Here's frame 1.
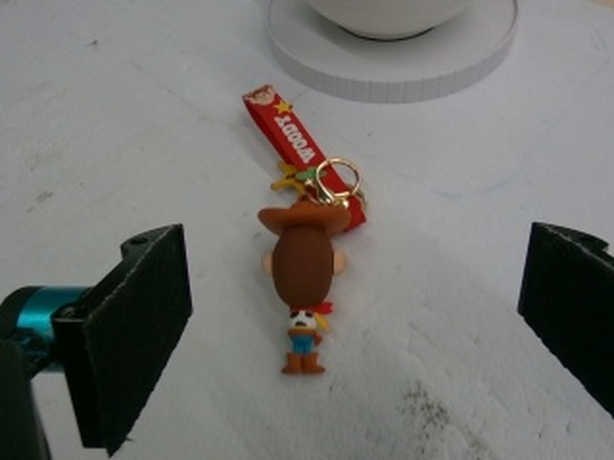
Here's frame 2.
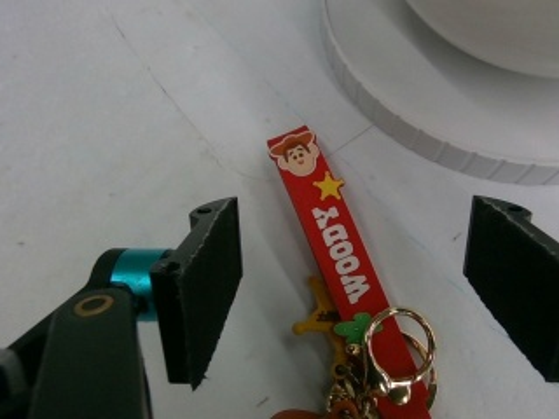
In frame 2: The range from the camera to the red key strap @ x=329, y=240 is 5in.
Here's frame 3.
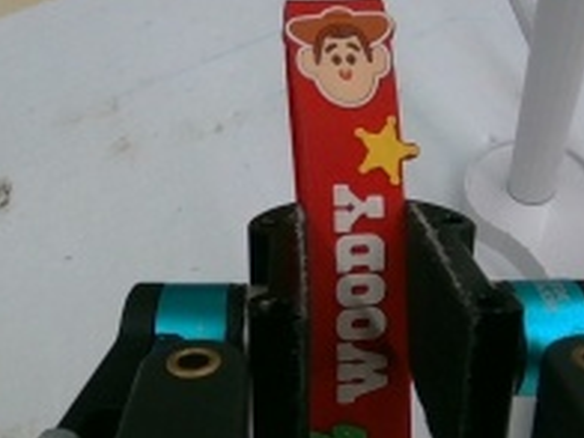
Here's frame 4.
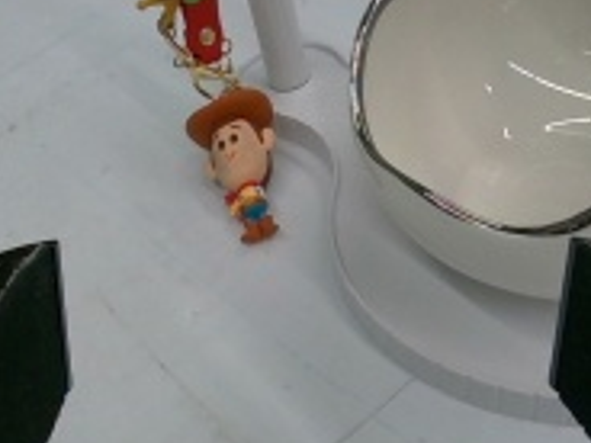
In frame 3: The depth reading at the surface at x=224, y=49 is 16in.
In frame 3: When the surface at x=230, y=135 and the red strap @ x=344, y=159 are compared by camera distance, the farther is the surface at x=230, y=135.
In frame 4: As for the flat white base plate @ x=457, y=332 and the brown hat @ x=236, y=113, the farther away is the brown hat.
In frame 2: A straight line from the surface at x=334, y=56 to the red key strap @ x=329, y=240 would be 3in long.
